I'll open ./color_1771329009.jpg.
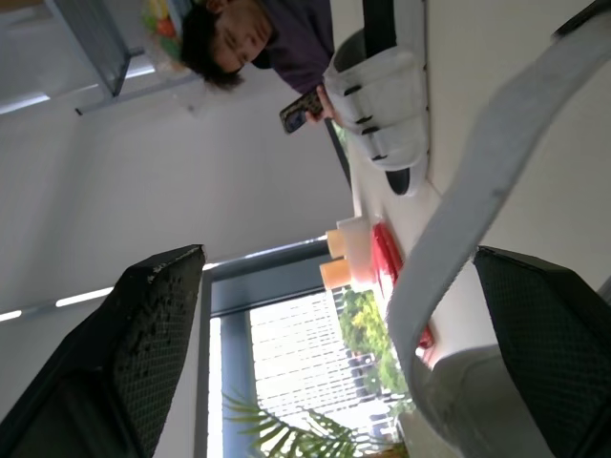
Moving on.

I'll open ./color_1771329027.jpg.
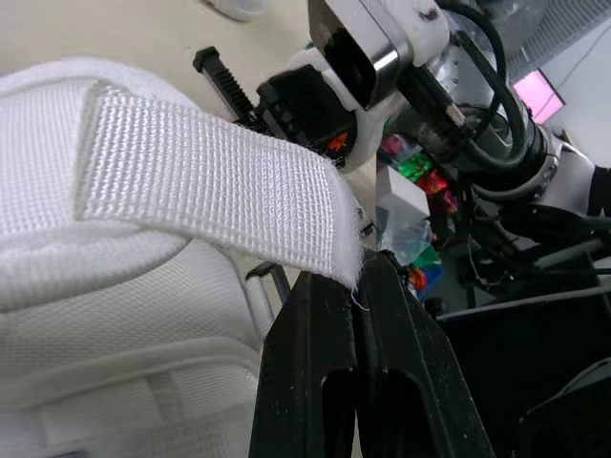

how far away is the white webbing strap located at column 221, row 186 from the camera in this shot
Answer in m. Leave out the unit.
0.068
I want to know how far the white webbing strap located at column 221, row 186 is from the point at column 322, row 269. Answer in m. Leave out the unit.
0.024
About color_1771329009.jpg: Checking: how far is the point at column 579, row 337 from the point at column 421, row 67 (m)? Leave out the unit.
0.273
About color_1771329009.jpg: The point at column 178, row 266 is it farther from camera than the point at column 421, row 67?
Nope.
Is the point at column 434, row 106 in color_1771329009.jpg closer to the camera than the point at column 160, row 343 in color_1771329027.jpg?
Nope.
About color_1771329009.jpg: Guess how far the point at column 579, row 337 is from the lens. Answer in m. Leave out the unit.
0.063
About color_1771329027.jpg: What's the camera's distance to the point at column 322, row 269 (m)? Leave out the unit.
0.070
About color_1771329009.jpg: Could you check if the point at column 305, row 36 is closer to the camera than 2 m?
Yep.
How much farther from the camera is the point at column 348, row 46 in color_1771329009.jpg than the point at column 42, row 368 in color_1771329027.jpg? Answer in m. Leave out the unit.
0.239
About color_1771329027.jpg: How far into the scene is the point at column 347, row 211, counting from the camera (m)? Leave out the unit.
0.078
